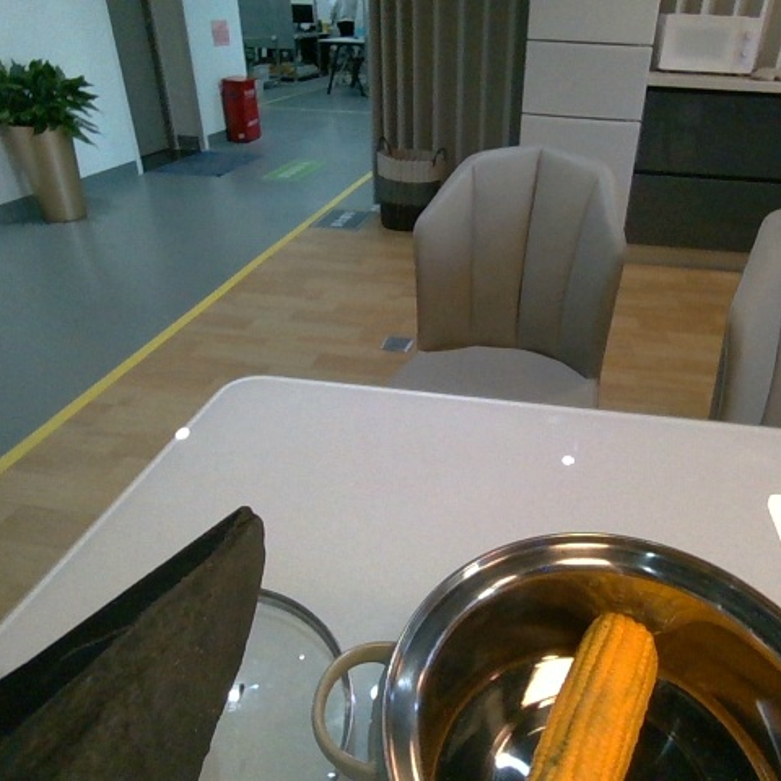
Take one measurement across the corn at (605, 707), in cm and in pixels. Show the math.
Actual size ~ 4.7 cm
Endpoints: (560, 692), (644, 720)
Apparent size = sqrt((644 - 560)**2 + (720 - 692)**2) = 89 px
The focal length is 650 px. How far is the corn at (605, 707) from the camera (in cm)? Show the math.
Distance from the camera = focal length * actual size / apparent size = 650 * 4.7 / 89 = 34.3 cm
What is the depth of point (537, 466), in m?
0.712
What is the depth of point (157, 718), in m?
0.073
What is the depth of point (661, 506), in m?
0.663
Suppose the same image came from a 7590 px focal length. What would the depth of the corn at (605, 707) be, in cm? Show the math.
Distance from the camera = focal length * actual size / apparent size = 7590 * 4.7 / 89 = 400.8 cm
